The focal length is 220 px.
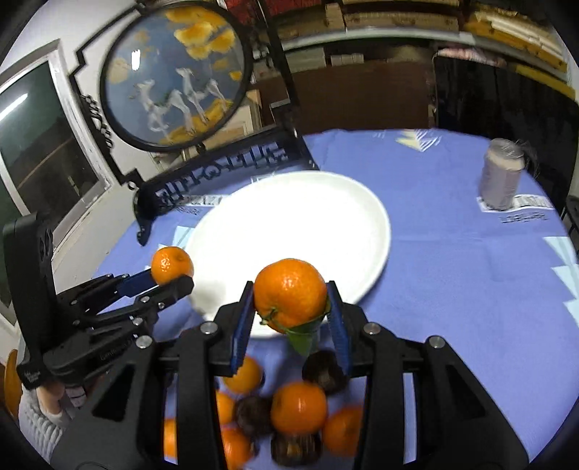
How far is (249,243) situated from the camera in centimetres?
30.0

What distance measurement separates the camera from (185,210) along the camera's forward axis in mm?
428

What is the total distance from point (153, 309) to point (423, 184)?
0.372 m

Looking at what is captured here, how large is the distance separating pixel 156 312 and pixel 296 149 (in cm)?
35.5

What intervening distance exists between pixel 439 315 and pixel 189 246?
307 mm

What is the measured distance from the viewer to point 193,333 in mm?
69

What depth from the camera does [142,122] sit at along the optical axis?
1.038 ft

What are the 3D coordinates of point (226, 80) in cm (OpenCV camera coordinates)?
(-10.8, -25.6, 31.0)

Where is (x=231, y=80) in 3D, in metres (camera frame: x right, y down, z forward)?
(-0.099, -0.256, 0.312)

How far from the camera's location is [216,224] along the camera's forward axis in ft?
1.062

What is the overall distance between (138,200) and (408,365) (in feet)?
1.637

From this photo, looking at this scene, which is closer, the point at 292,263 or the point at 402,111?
the point at 292,263

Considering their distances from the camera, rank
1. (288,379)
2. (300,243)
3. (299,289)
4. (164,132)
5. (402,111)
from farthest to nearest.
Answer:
(402,111) → (164,132) → (300,243) → (288,379) → (299,289)

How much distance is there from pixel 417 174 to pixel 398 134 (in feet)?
0.553

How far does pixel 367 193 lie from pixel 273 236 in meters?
0.135

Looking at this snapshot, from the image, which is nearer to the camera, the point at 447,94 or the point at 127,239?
the point at 127,239

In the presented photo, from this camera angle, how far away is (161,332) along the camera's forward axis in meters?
0.231

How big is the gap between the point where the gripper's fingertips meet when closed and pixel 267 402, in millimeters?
105

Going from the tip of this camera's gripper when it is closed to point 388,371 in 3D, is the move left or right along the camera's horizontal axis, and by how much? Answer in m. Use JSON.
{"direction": "right", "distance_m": 0.028}

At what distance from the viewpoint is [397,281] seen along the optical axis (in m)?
0.207

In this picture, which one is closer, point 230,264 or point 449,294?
point 449,294

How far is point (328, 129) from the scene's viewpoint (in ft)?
3.336

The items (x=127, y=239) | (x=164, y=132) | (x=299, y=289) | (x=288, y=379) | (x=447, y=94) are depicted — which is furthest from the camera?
(x=447, y=94)

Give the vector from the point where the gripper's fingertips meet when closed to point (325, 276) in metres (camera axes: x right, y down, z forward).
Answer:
(0.037, 0.014, 0.101)

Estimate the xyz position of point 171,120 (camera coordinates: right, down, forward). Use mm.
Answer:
(-217, -200, 332)

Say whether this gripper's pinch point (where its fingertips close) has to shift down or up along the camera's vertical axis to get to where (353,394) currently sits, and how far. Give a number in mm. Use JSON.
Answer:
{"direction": "down", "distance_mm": 101}

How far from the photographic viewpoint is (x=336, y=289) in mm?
109
